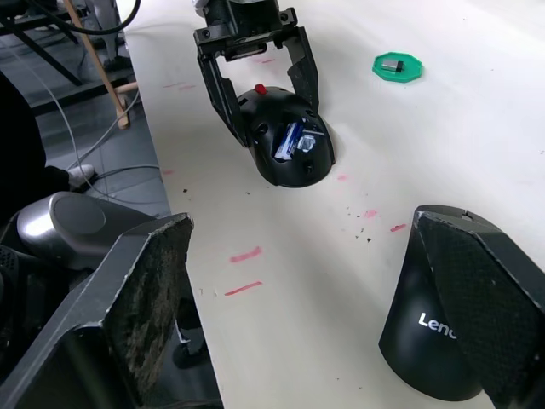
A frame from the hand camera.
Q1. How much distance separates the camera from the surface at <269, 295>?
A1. I'd say 19.3 centimetres.

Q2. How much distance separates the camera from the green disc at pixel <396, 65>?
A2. I'd say 30.9 centimetres.

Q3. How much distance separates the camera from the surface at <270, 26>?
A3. I'd say 23.8 centimetres.

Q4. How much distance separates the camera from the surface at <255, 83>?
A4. I'd say 32.1 centimetres.

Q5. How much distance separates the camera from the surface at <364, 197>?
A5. I'd say 23.0 centimetres.

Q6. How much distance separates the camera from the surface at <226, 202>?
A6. I'd say 23.7 centimetres.

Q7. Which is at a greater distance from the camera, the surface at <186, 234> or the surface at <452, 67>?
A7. My answer is the surface at <452, 67>.

